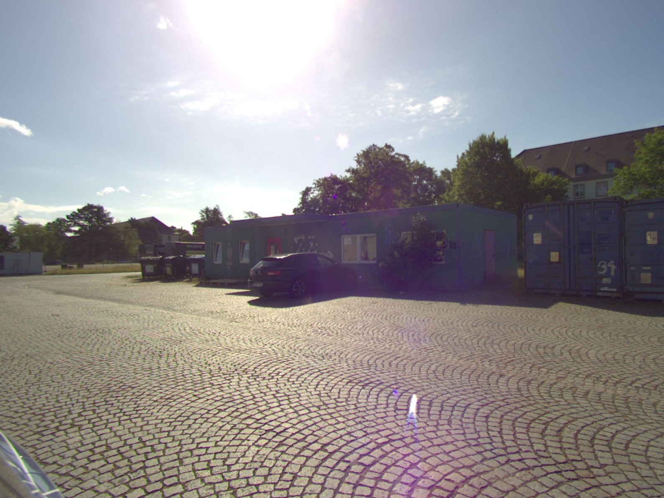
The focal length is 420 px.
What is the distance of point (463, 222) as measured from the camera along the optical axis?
14.3 meters

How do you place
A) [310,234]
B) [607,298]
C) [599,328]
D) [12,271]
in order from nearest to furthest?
[599,328] → [607,298] → [310,234] → [12,271]

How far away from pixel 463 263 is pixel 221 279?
14011 mm

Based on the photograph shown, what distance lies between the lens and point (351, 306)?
12.1 m

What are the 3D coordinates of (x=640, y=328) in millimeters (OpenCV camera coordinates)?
(5617, 1410, 7386)

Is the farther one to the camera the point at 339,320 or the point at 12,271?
the point at 12,271

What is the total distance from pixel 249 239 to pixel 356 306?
1111 centimetres

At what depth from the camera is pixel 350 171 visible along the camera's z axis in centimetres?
4579

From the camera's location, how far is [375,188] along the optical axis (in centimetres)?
4575

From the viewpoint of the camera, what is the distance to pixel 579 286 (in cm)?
1127

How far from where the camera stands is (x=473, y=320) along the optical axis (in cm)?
888

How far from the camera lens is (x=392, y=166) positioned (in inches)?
1715

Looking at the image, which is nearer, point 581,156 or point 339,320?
point 339,320

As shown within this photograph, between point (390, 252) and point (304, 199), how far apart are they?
31.5 m

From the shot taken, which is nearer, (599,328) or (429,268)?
(599,328)

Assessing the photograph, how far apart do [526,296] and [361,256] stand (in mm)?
6765

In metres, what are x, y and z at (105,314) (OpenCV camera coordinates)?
(-6.35, 1.79, 12.03)

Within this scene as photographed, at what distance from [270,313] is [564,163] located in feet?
228

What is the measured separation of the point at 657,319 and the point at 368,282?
29.4 feet

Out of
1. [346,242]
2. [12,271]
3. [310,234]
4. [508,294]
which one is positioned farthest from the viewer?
[12,271]

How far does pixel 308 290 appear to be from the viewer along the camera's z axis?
1397cm

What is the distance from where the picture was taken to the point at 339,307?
12.0 metres

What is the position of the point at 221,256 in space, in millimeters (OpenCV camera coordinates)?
(-6075, 383, 23393)
